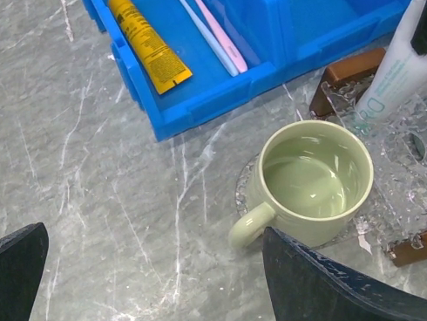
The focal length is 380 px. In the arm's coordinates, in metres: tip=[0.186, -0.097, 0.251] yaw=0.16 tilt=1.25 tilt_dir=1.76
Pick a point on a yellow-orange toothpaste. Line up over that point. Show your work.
Yellow-orange toothpaste: at (149, 43)
Where the gripper would land: (185, 294)
Gap right in the picture ~ -0.042 m
Gap up in the picture ~ 0.288 m
Picture right, in the arm's axes = (cos(yaw), sin(yaw)) = (cos(0.16), sin(0.16)) = (0.987, 0.159)
Picture up, in the arm's axes = (-sin(yaw), cos(yaw)) = (-0.159, 0.987)
Move = gap right * picture right + gap up * picture up = -0.042 * (0.987, 0.159) + 0.288 * (-0.159, 0.987) = (-0.087, 0.278) m
Target = tip + move = (0.186, -0.097) + (-0.087, 0.278) = (0.099, 0.181) m
Length of the move = sqrt((-0.087)**2 + 0.278**2) = 0.291 m
Already lined up (within 0.02 m)? 0.291 >= 0.02, so no
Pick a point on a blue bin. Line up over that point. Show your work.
Blue bin: at (209, 107)
Where the gripper would land: (185, 294)
Gap right in the picture ~ 0.029 m
Gap up in the picture ~ 0.185 m
Picture right, in the arm's axes = (cos(yaw), sin(yaw)) = (cos(0.16), sin(0.16)) = (0.987, 0.159)
Picture up, in the arm's axes = (-sin(yaw), cos(yaw)) = (-0.159, 0.987)
Move = gap right * picture right + gap up * picture up = 0.029 * (0.987, 0.159) + 0.185 * (-0.159, 0.987) = (-0.001, 0.187) m
Target = tip + move = (0.186, -0.097) + (-0.001, 0.187) = (0.185, 0.090) m
Length of the move = sqrt((-0.001)**2 + 0.187**2) = 0.187 m
Already lined up (within 0.02 m)? 0.187 >= 0.02, so no
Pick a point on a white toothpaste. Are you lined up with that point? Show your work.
White toothpaste: at (400, 65)
Where the gripper would land: (185, 294)
Gap right in the picture ~ 0.172 m
Gap up in the picture ~ 0.157 m
Picture right, in the arm's axes = (cos(yaw), sin(yaw)) = (cos(0.16), sin(0.16)) = (0.987, 0.159)
Picture up, in the arm's axes = (-sin(yaw), cos(yaw)) = (-0.159, 0.987)
Move = gap right * picture right + gap up * picture up = 0.172 * (0.987, 0.159) + 0.157 * (-0.159, 0.987) = (0.145, 0.182) m
Target = tip + move = (0.186, -0.097) + (0.145, 0.182) = (0.331, 0.085) m
Length of the move = sqrt(0.145**2 + 0.182**2) = 0.233 m
Lined up (within 0.02 m)? 0.233 >= 0.02, so no
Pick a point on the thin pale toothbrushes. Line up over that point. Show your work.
Thin pale toothbrushes: at (224, 42)
Where the gripper would land: (185, 294)
Gap right in the picture ~ 0.049 m
Gap up in the picture ~ 0.292 m
Picture right, in the arm's axes = (cos(yaw), sin(yaw)) = (cos(0.16), sin(0.16)) = (0.987, 0.159)
Picture up, in the arm's axes = (-sin(yaw), cos(yaw)) = (-0.159, 0.987)
Move = gap right * picture right + gap up * picture up = 0.049 * (0.987, 0.159) + 0.292 * (-0.159, 0.987) = (0.002, 0.296) m
Target = tip + move = (0.186, -0.097) + (0.002, 0.296) = (0.188, 0.199) m
Length of the move = sqrt(0.002**2 + 0.296**2) = 0.296 m
Already lined up (within 0.02 m)? 0.296 >= 0.02, so no
